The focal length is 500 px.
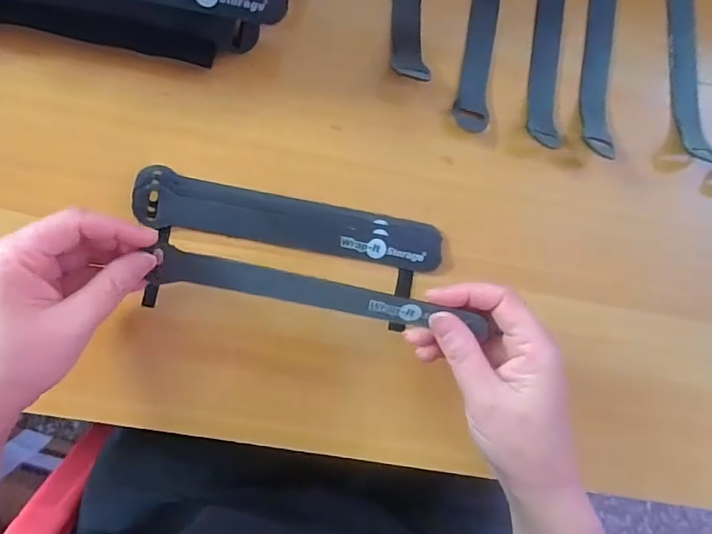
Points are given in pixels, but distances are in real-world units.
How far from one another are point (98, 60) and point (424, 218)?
244mm

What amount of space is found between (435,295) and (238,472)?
21.4 cm

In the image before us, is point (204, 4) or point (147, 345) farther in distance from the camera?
point (147, 345)

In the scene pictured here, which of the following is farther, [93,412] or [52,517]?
[52,517]

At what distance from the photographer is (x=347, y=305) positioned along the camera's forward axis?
11.45 inches

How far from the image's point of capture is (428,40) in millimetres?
344

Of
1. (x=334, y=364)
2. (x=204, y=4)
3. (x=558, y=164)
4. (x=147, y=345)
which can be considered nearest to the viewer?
(x=204, y=4)

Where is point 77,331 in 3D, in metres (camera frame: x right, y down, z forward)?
(-0.138, 0.032, 0.234)

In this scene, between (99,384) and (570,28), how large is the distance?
40.3 cm

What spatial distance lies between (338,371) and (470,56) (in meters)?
0.237

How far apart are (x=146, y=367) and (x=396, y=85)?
251 mm

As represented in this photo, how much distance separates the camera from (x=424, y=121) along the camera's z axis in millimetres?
339

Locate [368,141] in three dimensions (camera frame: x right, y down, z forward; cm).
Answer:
(0.7, -8.6, 33.6)

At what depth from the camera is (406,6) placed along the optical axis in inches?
13.55

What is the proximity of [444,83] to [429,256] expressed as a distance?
0.119 m

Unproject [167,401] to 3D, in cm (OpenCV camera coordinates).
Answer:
(-12.3, 8.7, 31.3)

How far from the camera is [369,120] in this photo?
0.338m

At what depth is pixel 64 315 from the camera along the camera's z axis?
22.9 centimetres

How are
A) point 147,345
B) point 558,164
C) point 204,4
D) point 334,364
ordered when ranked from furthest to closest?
point 558,164 → point 334,364 → point 147,345 → point 204,4

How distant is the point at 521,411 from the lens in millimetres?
270

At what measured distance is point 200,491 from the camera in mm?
363

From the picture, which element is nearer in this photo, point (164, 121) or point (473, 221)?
point (164, 121)

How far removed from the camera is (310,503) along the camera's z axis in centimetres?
37.7
